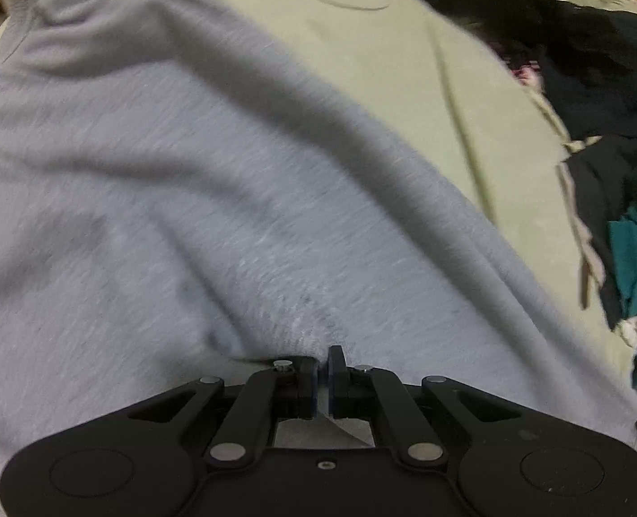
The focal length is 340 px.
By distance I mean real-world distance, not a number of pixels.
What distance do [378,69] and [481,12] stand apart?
26.5cm

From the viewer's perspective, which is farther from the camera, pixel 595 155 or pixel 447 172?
pixel 595 155

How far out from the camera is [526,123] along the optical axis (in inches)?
14.43

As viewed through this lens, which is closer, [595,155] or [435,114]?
[435,114]

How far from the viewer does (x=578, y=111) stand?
0.38 meters

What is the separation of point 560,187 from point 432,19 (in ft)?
0.95

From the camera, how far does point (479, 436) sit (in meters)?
0.06

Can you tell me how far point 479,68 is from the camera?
360 mm

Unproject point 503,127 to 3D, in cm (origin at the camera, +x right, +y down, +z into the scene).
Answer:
(22.3, -16.4, 34.0)

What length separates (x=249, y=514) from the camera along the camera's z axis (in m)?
0.04

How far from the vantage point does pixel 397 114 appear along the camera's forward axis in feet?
0.91

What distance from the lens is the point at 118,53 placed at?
18.5cm

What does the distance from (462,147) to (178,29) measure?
0.28 metres

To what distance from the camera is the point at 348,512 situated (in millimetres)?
43

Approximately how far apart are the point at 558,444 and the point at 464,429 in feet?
0.08

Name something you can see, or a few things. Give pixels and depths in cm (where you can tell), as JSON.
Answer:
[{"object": "pale green sheet", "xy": [377, 68], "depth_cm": 28.7}, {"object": "light grey garment", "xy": [162, 184]}]

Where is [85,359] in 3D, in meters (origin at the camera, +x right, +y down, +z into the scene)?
(-0.134, 0.055, 0.150)

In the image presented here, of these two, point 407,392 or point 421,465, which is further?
point 407,392
